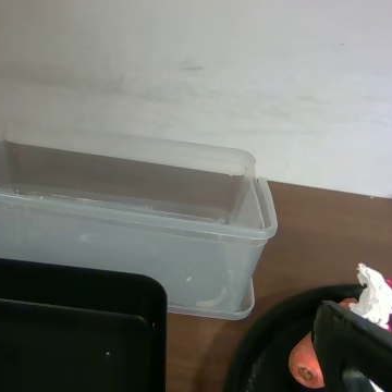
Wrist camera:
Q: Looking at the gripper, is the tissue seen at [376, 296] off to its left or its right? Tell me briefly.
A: The tissue seen at [376, 296] is positioned to the gripper's right.
